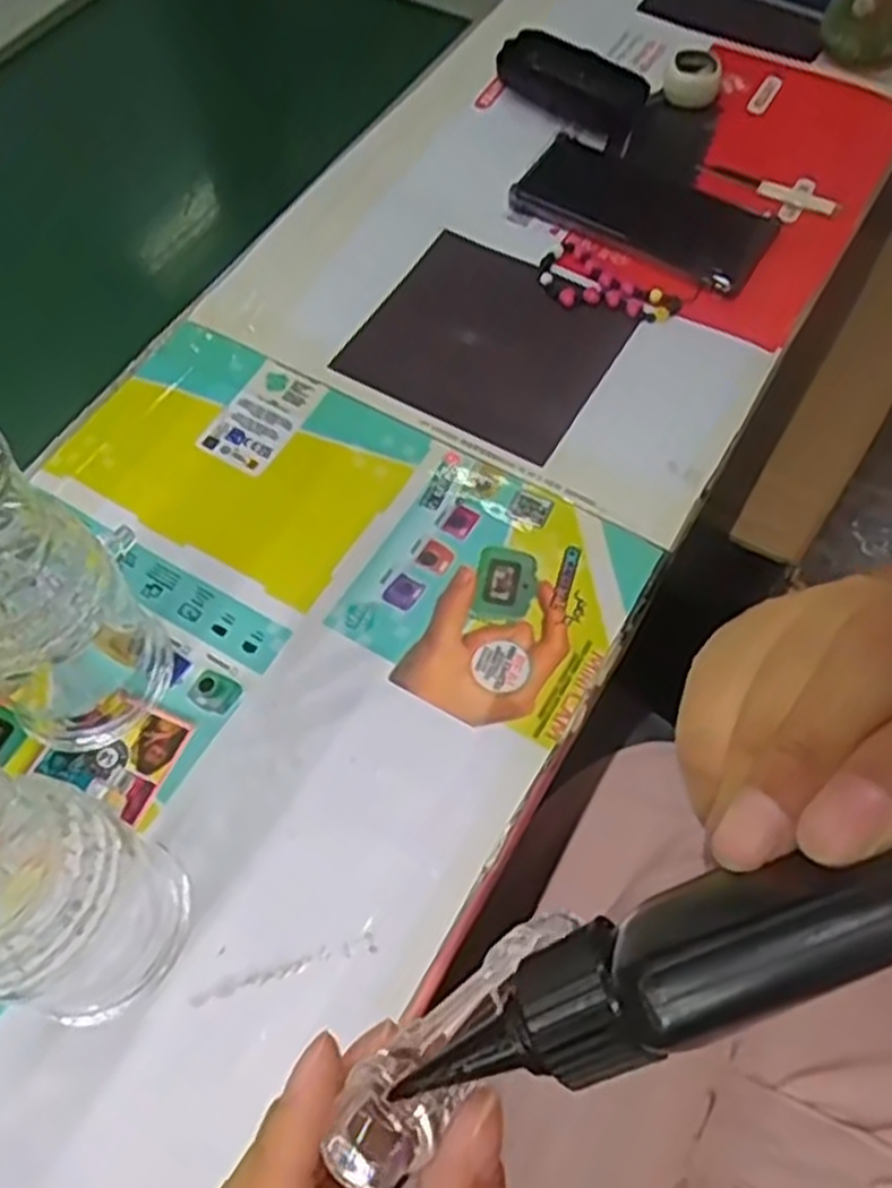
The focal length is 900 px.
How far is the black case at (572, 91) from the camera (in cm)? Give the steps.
Opposite edges: (500, 49), (639, 116)
Physical size across the view ≈ 11.0 cm
Apparent size = √((639 - 500)² + (116 - 49)²) = 154 px
Depth = focal length × physical size / apparent size = 900 × 11.0 / 154 = 64.3 cm
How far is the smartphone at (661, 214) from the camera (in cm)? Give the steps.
Opposite edges: (529, 169), (758, 261)
Physical size across the view ≈ 16.4 cm
Apparent size = √((758 - 529)² + (261 - 169)²) = 247 px
Depth = focal length × physical size / apparent size = 900 × 16.4 / 247 = 59.8 cm
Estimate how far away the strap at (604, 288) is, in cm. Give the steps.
Opposite edges: (544, 257), (663, 322)
Physical size across the view ≈ 8.5 cm
Apparent size = √((663 - 544)² + (322 - 257)²) = 136 px
Depth = focal length × physical size / apparent size = 900 × 8.5 / 136 = 56.2 cm
